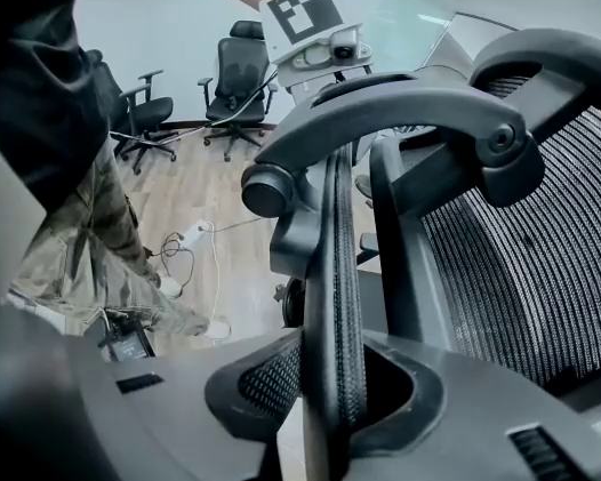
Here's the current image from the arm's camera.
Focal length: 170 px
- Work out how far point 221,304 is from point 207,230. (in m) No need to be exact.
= 0.51
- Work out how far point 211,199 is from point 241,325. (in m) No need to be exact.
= 0.94
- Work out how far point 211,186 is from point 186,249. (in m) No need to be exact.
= 0.57
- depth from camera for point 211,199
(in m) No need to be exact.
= 1.29
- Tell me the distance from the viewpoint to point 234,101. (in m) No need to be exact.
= 1.27
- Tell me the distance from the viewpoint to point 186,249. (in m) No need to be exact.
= 1.05
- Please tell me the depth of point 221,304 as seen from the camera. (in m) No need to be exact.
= 0.94
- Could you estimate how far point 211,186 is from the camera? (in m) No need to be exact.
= 1.34
